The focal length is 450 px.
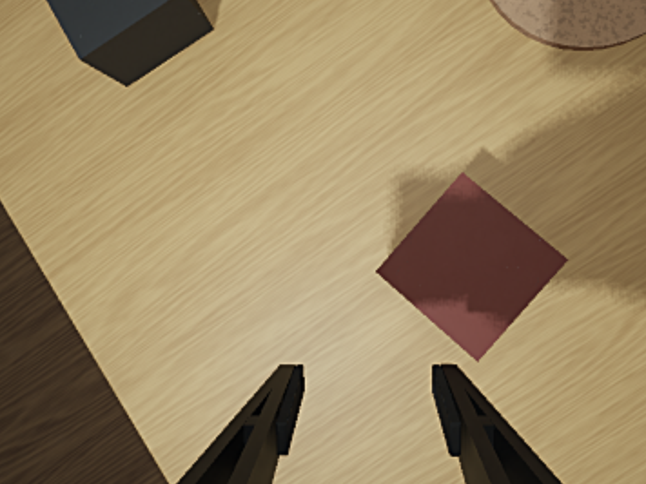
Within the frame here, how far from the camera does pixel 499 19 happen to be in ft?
0.644

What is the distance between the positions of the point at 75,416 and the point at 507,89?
1.088m

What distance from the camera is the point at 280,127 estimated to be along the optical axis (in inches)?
8.48

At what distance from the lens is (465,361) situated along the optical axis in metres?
0.198

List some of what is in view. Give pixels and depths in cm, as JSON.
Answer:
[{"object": "cube", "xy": [470, 267], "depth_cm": 15.3}]

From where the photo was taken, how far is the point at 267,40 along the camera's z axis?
217 mm

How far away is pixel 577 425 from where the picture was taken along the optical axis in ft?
0.620

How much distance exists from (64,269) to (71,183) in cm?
4.3

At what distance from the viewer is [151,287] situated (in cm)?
22.6

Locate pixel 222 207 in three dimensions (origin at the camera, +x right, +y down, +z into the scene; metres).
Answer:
(-0.047, -0.017, 0.220)

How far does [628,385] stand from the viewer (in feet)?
0.608

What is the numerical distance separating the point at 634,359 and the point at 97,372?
1.029 m

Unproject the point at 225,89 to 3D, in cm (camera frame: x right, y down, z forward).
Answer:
(-4.6, -7.5, 22.1)

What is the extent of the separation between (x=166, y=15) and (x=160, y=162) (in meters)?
0.067

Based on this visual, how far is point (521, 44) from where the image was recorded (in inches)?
7.66
